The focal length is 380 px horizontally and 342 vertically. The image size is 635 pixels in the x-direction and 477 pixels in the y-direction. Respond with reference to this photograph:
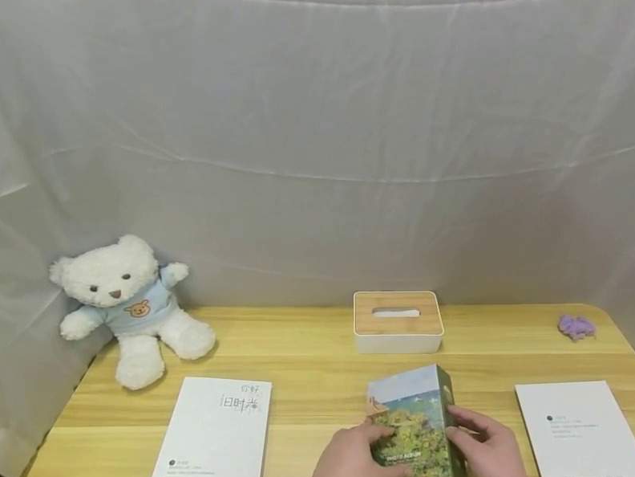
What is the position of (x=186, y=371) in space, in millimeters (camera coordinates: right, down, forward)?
(-235, 266, 708)

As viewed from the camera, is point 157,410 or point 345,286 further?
point 345,286

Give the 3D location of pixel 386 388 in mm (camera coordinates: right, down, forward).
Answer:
(112, 268, 602)

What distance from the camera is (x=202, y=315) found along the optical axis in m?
0.82

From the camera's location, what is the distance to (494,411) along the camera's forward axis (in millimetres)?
587

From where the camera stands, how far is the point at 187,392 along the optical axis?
61.5 centimetres

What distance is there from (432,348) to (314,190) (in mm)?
400

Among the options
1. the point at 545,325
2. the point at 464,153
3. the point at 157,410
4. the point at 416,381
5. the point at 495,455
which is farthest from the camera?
the point at 545,325

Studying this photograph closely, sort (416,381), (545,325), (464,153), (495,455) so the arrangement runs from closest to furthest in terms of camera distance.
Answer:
(495,455)
(464,153)
(416,381)
(545,325)

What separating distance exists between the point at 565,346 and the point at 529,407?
0.617 ft

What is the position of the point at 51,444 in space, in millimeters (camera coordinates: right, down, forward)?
(-402, 346, 609)

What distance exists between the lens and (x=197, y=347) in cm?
69.9

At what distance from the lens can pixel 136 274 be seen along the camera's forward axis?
0.68m

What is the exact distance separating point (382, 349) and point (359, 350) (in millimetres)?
44

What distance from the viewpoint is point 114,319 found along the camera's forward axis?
0.70 m

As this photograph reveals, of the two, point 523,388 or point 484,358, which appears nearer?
point 523,388

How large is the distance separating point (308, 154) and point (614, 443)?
0.63 metres

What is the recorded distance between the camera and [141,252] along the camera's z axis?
2.319 feet

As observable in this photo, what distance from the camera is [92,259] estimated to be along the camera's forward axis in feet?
2.22

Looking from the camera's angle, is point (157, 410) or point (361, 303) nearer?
point (157, 410)

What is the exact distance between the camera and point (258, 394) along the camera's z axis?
0.63 m

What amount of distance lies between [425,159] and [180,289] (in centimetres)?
56.8

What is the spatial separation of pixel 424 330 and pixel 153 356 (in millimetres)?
477
